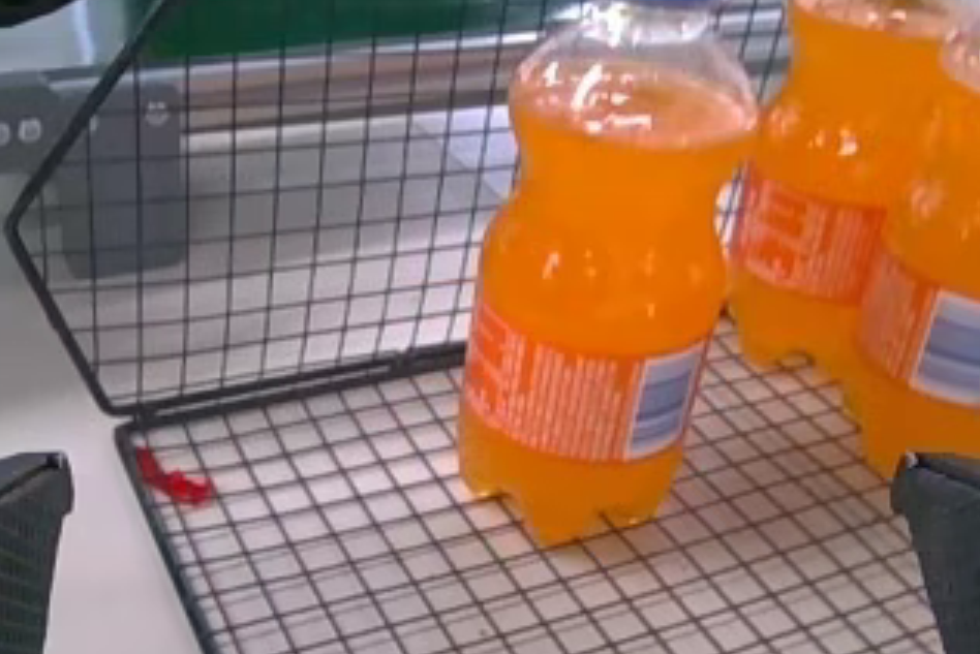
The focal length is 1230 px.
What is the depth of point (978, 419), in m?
0.341
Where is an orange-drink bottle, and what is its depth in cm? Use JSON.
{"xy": [628, 103], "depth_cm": 27.4}
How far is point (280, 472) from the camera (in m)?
0.357
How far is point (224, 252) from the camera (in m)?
0.452
